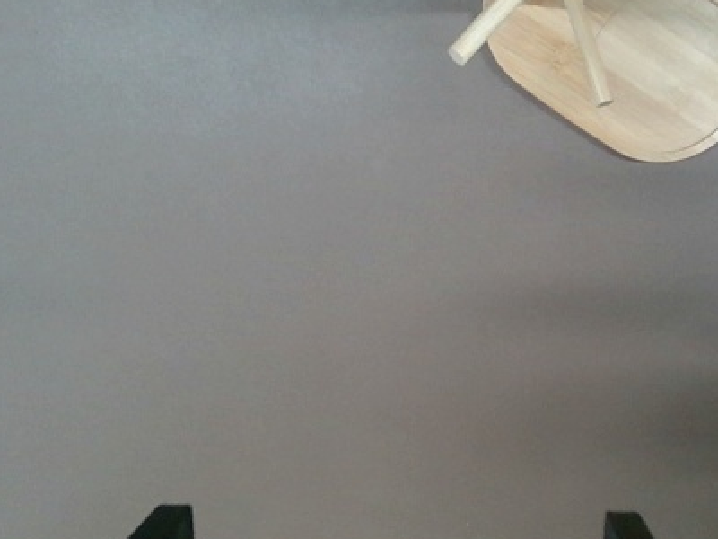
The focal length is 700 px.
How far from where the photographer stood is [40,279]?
61.8cm

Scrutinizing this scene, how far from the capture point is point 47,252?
2.007 feet

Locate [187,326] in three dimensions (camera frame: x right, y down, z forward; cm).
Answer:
(-14.4, 4.8, 61.2)

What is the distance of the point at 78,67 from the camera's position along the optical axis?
0.572 metres

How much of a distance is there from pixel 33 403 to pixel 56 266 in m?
0.130

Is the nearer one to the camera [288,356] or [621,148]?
[621,148]

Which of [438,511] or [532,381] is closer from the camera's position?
[532,381]

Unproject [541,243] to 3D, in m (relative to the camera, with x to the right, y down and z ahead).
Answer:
(0.149, -0.021, 0.557)

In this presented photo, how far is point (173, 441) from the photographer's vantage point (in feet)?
2.102

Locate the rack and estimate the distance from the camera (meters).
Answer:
(636, 26), 0.502 meters

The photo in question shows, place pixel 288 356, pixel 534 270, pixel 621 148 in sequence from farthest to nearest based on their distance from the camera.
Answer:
pixel 288 356, pixel 534 270, pixel 621 148

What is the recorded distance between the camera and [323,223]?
576 millimetres

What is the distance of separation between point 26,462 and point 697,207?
24.76 inches

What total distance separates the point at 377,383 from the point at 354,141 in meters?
0.206

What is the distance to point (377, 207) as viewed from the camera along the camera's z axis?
567 mm

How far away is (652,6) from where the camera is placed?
19.57 inches

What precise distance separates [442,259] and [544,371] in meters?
0.131

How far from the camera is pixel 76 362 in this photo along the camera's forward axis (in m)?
0.633
